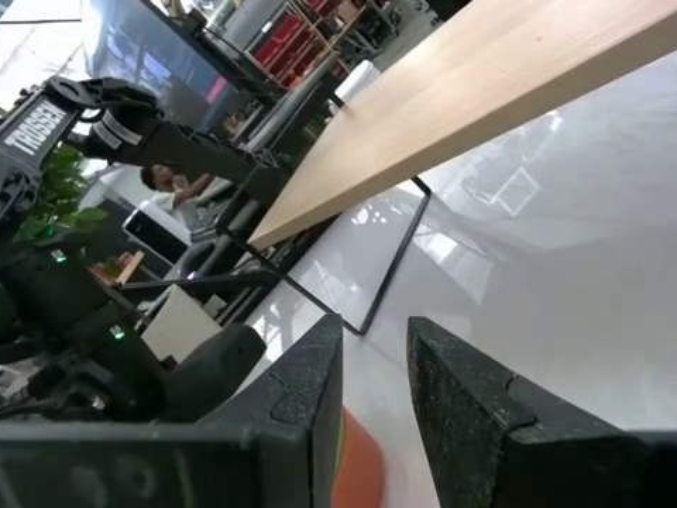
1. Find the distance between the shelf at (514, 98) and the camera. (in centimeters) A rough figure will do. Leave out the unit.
19
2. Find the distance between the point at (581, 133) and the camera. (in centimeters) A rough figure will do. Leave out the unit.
38
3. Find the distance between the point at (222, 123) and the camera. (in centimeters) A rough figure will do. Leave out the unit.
125
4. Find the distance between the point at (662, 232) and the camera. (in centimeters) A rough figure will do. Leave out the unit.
26
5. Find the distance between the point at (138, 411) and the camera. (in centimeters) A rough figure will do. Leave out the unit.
29
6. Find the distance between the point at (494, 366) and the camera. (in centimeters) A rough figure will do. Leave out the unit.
8
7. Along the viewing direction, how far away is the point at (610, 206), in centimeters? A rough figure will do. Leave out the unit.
31
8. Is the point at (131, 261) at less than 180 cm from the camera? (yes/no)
No.
